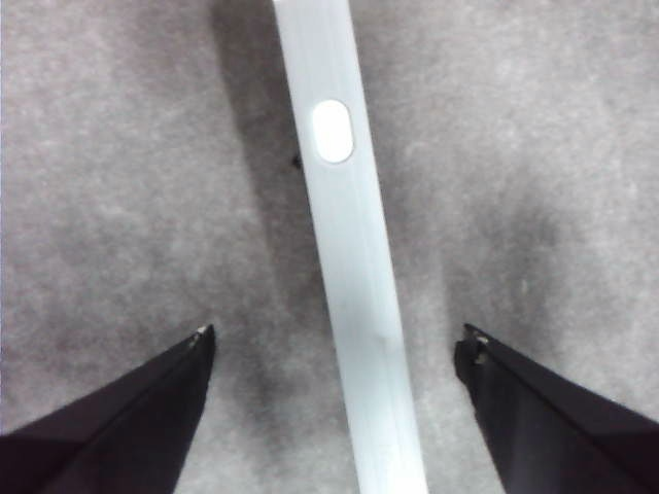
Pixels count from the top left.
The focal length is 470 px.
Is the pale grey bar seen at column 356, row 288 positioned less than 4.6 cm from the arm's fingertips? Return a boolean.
True

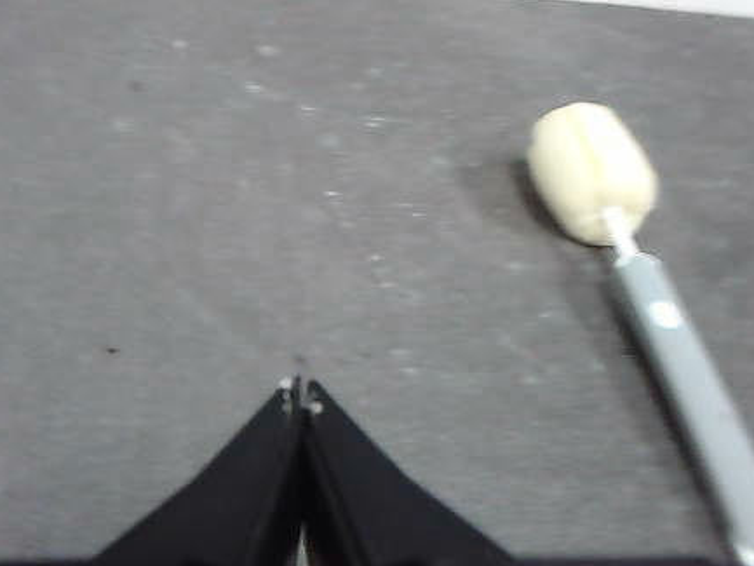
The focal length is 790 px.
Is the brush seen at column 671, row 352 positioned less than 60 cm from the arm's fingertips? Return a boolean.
True

